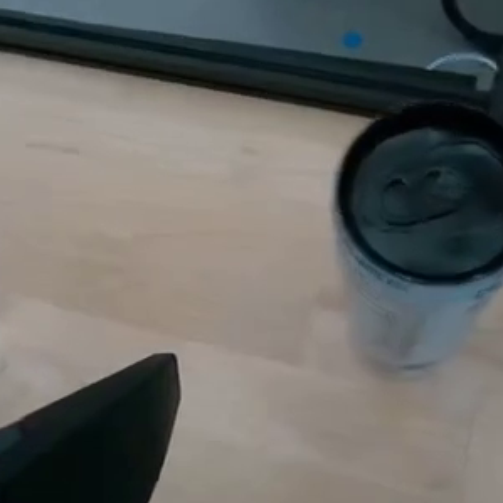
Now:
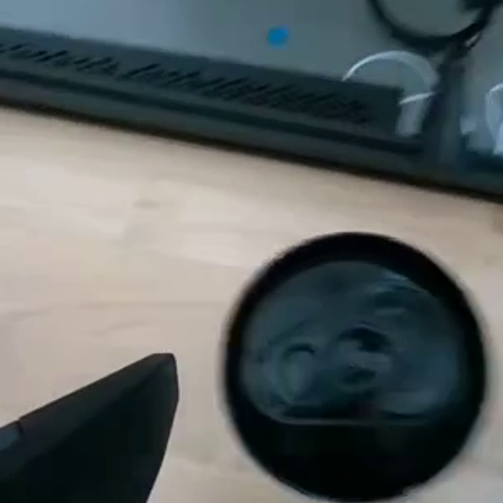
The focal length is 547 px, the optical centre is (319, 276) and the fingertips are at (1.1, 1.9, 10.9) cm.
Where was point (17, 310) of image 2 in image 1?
[141, 232]
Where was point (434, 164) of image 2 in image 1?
out of view
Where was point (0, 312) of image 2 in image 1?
[127, 233]
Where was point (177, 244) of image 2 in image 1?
[273, 184]
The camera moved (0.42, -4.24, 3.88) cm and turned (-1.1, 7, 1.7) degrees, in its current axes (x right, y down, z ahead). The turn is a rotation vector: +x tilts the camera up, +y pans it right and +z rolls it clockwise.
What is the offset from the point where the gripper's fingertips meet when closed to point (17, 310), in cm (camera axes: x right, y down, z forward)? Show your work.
In image 1: (141, 232)
Lens distortion: small
With the camera's turn undone = (141, 232) rotated by (1.1, -7, -1.7) degrees = (62, 226)
Parallax in y = 226 - 310 = -84 px
Pixels from centre = 226 - 276 = -50 px
Depth = (focal length · move down - pixels from centre · move ahead) / parallax = (547 · (-4.24) - (-50) · 3.88) / (-84) = (-2319.28 - (-194)) / (-84) = -2125.28 / (-84) = 25.3 cm
Right of the camera ≈ -14.1 cm
Down from the camera ≈ 1.6 cm
From the fingertips = (right, down, depth) - fingertips = (-14.1, 1.6, 25.3) - (1.1, 1.9, 10.9) = (-15.2, -0.3, 14.4) cm
Would closing now pinch that exact spot? no
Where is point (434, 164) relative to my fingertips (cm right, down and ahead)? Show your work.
In image 1: out of view, so can't triangulate
Depth ≈ 26.8 cm
Right of the camera = (x - centre x) · depth / focal length = (434 - 319) · 26.8 / 547 = 5.6 cm
Down from the camera = (y - centre y) · depth / focal length = (164 - 276) · 26.8 / 547 = -5.5 cm
From the fingertips = (right, down, depth) - fingertips = (5.6, -5.5, 26.8) - (1.1, 1.9, 10.9) = (4.5, -7.4, 15.9) cm
Would closing now pinch that exact spot? no
